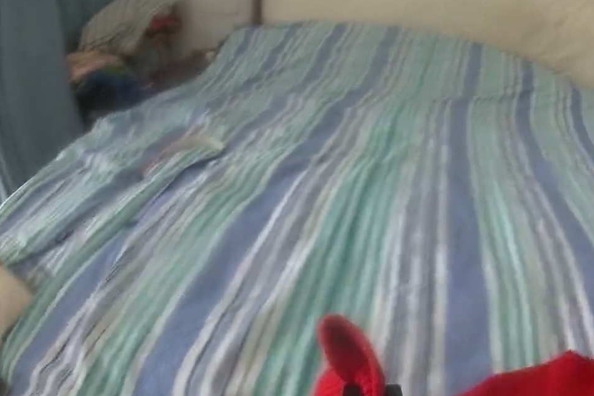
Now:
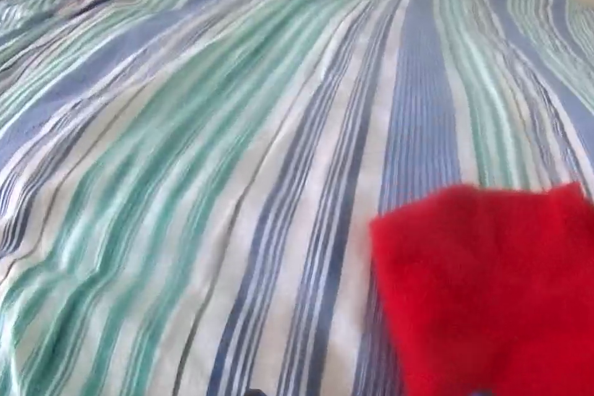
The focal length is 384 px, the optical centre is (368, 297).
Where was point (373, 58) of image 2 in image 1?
[429, 255]
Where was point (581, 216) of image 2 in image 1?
[574, 374]
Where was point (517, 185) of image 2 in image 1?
[530, 362]
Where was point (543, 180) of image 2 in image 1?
[551, 349]
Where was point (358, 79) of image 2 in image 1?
[421, 284]
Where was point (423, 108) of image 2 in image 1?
[467, 306]
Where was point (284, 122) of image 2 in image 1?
[379, 338]
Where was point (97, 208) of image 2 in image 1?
out of view
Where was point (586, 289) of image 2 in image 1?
out of view
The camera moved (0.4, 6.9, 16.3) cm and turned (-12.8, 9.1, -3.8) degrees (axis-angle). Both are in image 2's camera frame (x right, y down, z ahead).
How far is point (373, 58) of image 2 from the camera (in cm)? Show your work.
In image 1: (429, 255)
Lens distortion: too large to triangulate
Depth by eye ~ 31.7 cm
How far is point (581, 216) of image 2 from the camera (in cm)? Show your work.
In image 1: (574, 374)
Lens distortion: too large to triangulate
Depth by eye ~ 23.6 cm
